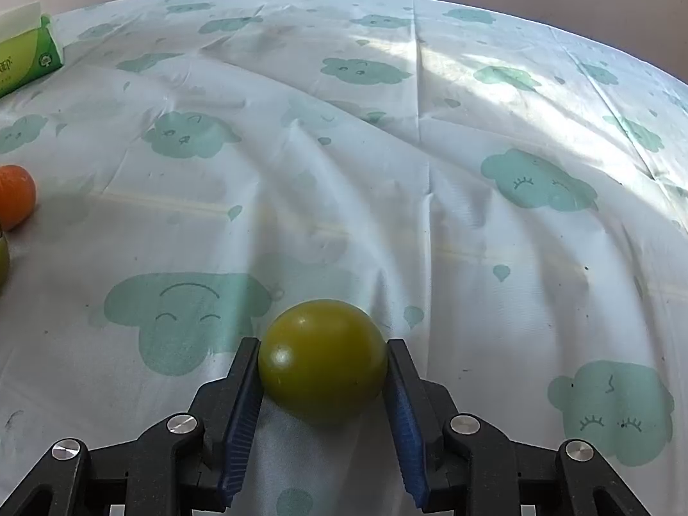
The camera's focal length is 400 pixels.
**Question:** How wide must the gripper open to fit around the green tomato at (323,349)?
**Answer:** I'd put it at 34 millimetres.

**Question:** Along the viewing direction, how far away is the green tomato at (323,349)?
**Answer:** The camera is 97 millimetres from the green tomato at (323,349).

